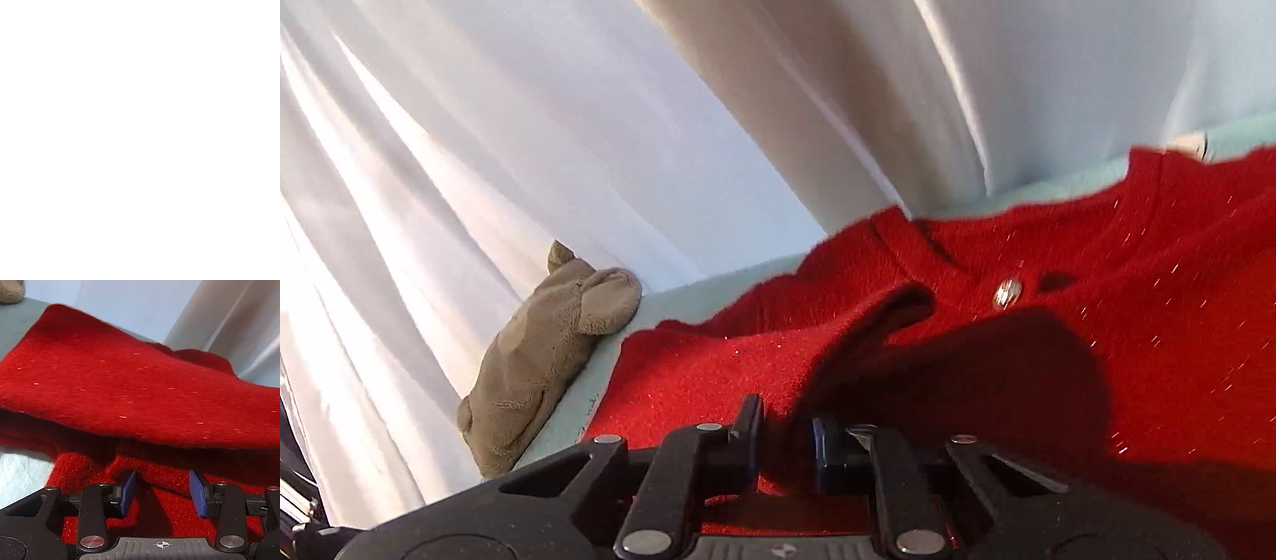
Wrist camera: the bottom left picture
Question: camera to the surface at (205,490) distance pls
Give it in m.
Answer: Somewhere near 0.099 metres.

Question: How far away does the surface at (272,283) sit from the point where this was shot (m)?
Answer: The surface at (272,283) sits about 0.273 metres away.

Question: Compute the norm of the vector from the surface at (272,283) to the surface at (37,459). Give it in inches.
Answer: Roughly 14.8 inches in a straight line.

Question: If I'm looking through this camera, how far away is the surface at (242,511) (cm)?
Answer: Maybe 7.5 centimetres.

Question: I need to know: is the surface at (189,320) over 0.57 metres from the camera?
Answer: no

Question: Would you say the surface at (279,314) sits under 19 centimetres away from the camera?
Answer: no

